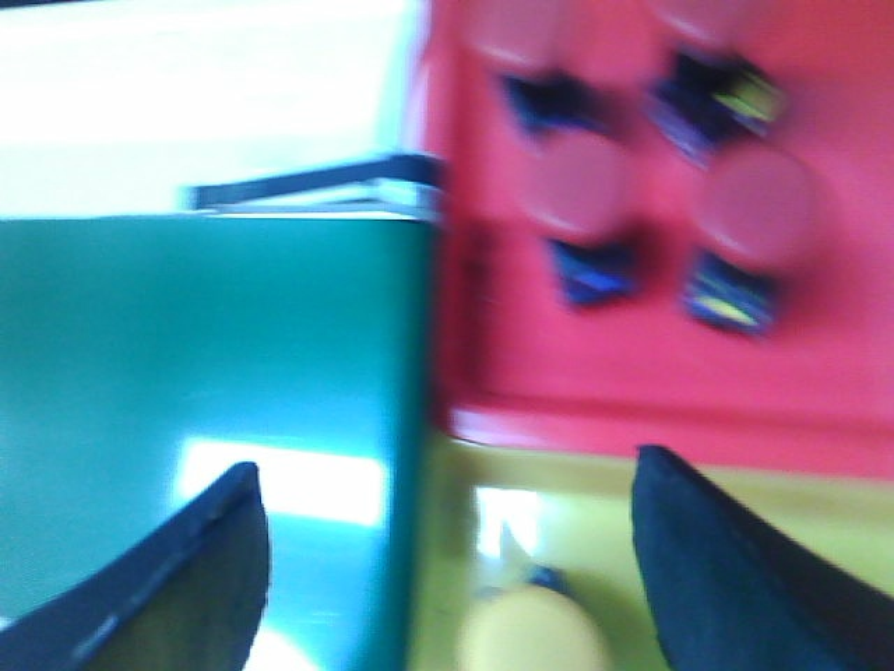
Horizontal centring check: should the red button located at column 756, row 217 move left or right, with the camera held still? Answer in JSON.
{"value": "left"}

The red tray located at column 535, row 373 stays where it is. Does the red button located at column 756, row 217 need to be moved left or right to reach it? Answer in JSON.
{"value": "left"}

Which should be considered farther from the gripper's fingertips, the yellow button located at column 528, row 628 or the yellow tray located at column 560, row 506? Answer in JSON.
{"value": "yellow tray"}

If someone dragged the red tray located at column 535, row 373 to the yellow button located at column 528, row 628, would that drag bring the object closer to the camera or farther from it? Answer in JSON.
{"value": "closer"}

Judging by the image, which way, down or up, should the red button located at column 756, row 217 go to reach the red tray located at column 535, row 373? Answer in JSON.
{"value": "down"}

